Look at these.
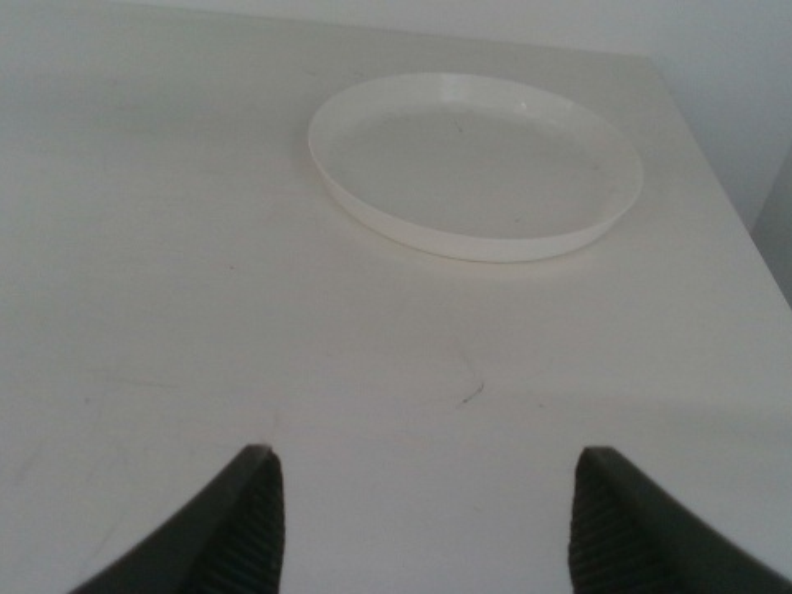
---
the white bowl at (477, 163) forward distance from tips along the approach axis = 0.342 m
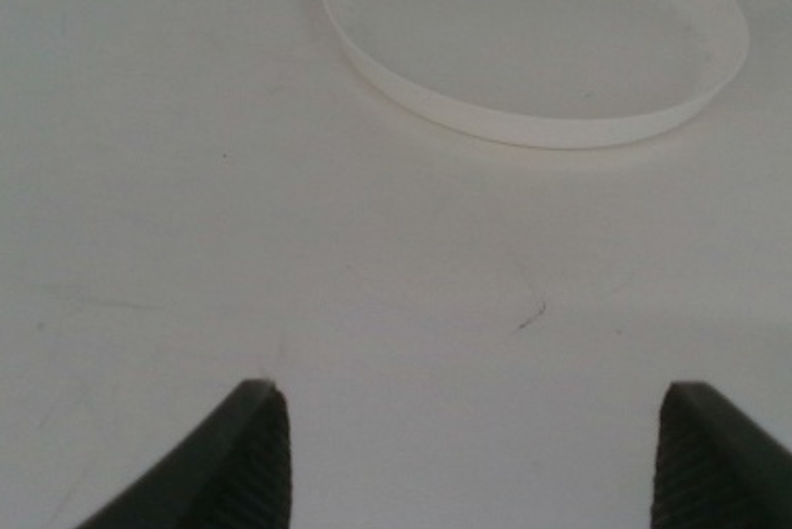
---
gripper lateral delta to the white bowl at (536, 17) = 0.041 m to the right
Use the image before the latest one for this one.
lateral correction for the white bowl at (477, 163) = Right
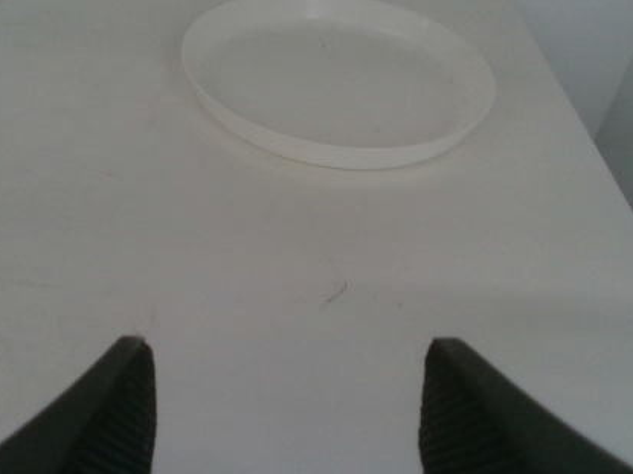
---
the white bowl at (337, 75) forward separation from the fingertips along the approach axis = 0.341 m
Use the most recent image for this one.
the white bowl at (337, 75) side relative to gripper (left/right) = Right
